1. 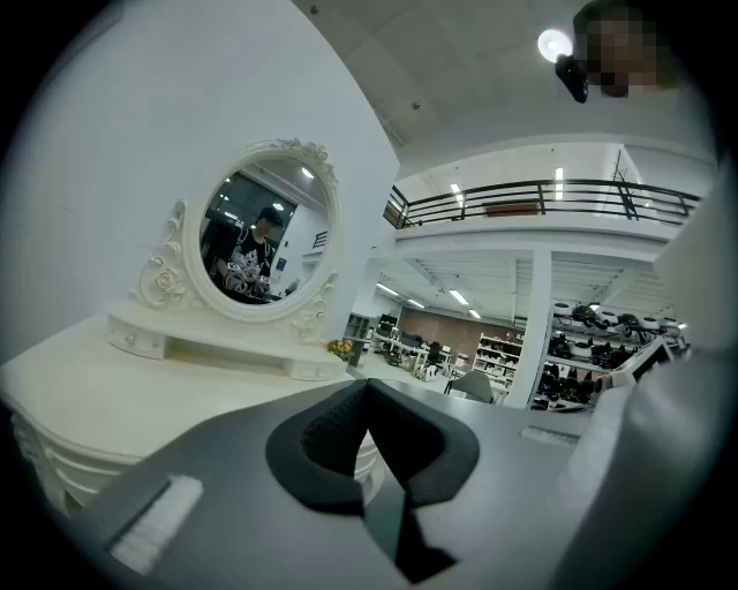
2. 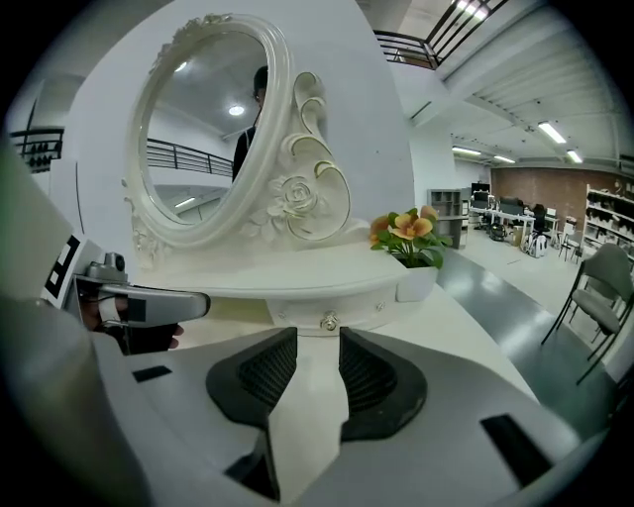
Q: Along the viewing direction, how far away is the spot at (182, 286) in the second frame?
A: roughly 204 mm
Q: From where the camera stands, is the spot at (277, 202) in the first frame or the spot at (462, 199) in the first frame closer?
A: the spot at (277, 202) in the first frame
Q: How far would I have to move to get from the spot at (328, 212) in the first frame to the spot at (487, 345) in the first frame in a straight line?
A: roughly 6184 mm
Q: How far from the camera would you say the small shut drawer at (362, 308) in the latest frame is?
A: roughly 170 mm
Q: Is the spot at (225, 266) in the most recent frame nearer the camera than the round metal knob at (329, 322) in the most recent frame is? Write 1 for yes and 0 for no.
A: 0
